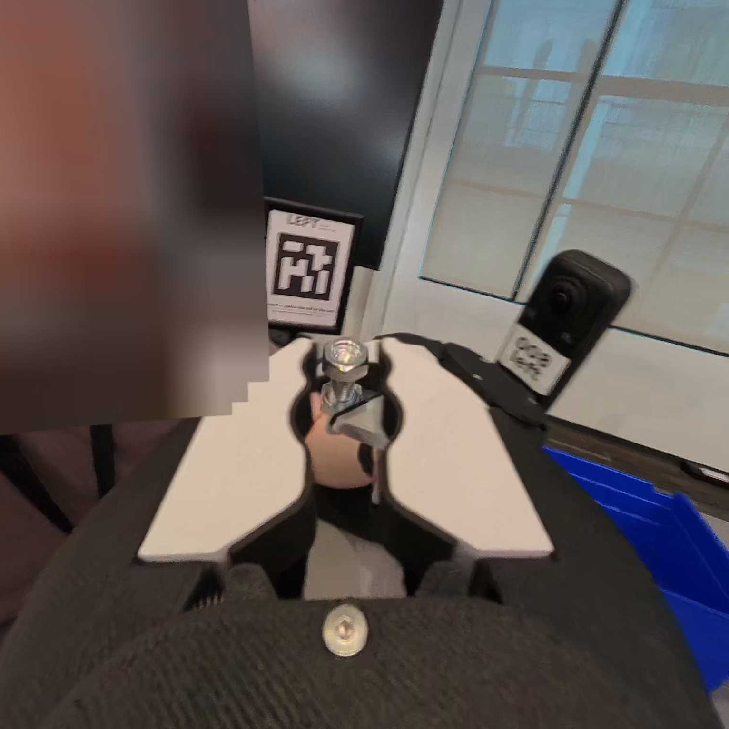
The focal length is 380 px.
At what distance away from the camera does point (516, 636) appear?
50 mm

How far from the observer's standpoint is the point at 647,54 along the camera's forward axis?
2.240m

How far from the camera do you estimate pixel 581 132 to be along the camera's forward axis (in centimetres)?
243.1

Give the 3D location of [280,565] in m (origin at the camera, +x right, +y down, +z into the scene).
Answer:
(-0.016, 0.039, 0.074)

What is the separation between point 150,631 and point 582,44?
3269 millimetres

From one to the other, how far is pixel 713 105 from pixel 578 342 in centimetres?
306.7

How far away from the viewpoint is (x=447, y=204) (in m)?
2.784

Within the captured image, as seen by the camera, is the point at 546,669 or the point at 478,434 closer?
the point at 546,669

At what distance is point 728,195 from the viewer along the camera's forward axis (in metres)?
2.283

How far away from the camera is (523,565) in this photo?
0.063 meters

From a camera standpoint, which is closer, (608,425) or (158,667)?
(158,667)

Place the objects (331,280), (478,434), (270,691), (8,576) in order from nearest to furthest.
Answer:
1. (270,691)
2. (478,434)
3. (8,576)
4. (331,280)

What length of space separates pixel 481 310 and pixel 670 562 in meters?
2.479

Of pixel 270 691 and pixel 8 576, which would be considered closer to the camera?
pixel 270 691

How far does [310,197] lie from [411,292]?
1.574m

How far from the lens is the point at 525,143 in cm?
254.0

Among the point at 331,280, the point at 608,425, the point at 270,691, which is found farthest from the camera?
the point at 608,425

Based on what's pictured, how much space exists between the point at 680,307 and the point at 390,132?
7.428 ft

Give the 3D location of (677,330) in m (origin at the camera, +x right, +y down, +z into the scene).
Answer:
(2.003, -0.219, 2.526)

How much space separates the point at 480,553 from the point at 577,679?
0.77 inches

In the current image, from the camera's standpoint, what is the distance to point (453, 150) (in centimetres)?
268.3

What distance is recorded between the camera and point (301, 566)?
400 mm

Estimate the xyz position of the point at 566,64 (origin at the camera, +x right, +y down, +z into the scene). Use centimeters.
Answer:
(123.0, -182.6, 237.2)
